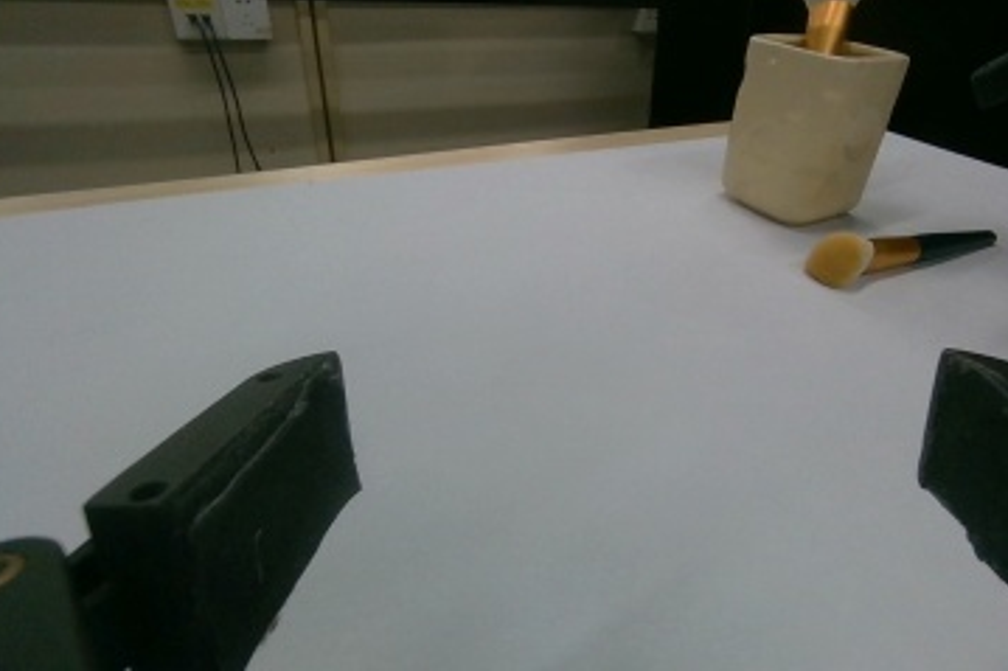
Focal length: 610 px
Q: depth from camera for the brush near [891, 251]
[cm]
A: 36.3 cm
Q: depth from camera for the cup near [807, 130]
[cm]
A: 37.9 cm
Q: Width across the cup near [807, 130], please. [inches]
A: 3.8 in
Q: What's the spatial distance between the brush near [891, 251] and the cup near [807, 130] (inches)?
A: 3.6 in
